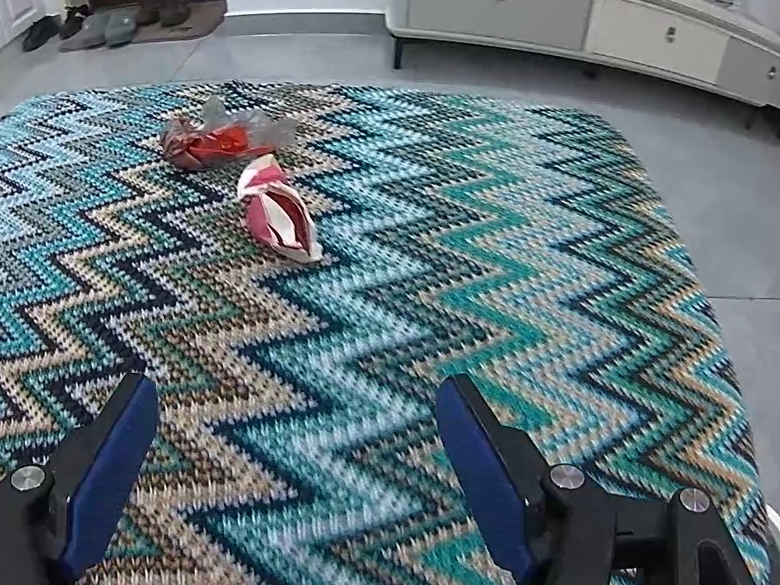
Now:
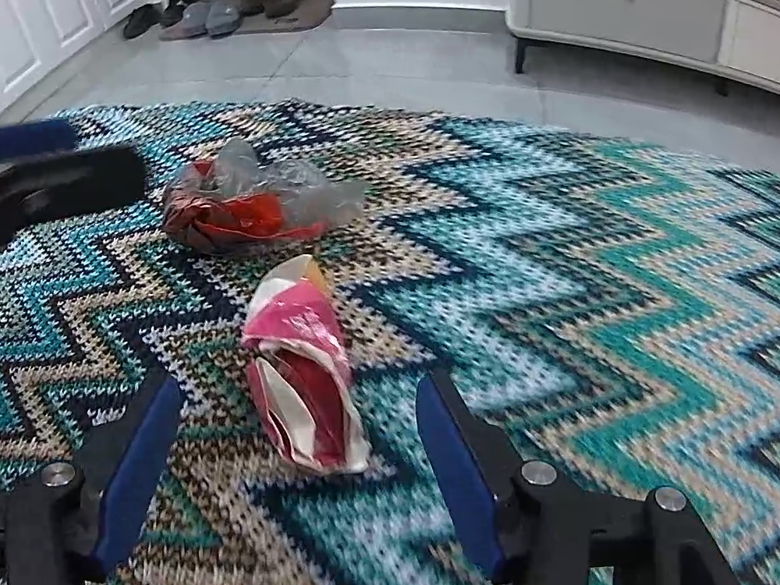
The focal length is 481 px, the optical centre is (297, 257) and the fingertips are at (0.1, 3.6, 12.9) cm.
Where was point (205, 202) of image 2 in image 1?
[196, 134]
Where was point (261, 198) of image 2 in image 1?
[234, 129]
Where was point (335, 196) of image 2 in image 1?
[279, 127]
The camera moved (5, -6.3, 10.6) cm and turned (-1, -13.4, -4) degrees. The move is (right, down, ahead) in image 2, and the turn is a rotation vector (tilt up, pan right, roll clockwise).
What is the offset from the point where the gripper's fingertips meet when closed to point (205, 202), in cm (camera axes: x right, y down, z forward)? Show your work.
Match in image 1: (196, 134)
Lens distortion: small
With the camera's turn undone = (196, 134) rotated by (1, 13.4, 4) degrees = (319, 125)
Shift in x = 319 − 205 = 114 px
Pixels from centre = 319 − 297 = 22 px
Depth = (focal length × move right − pixels from centre × move ahead) / shift = (481 × 5 − 22 × 10.6) / 114 = (2405 − 233.2) / 114 = 2171.8 / 114 = 19.1 cm
Right of the camera = (x − centre x) × depth / focal length = (205 − 297) × 19.1 / 481 = -3.7 cm
Down from the camera = (y − centre y) × depth / focal length = (202 − 257) × 19.1 / 481 = -2.2 cm
From the fingertips = (right, down, depth) − fingertips = (-3.7, -2.2, 19.1) − (0.1, 3.6, 12.9) = (-3.8, -5.8, 6.2) cm
Between the fingers? no
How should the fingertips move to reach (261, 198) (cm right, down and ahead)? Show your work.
Match in image 1: (234, 129)
Lens distortion: small
With the camera's turn undone = (234, 129) rotated by (1, 13.4, 4) degrees = (356, 120)
Shift in x = 356 − 261 = 95 px
Pixels from centre = 356 − 297 = 59 px
Depth = (focal length × move right − pixels from centre × move ahead) / shift = (481 × 5 − 59 × 10.6) / 95 = (2405 − 625.4) / 95 = 1779.6 / 95 = 18.7 cm
Right of the camera = (x − centre x) × depth / focal length = (261 − 297) × 18.7 / 481 = -1.4 cm
Down from the camera = (y − centre y) × depth / focal length = (198 − 257) × 18.7 / 481 = -2.3 cm
From the fingertips = (right, down, depth) − fingertips = (-1.4, -2.3, 18.7) − (0.1, 3.6, 12.9) = (-1.5, -5.9, 5.8) cm
Between the fingers? no
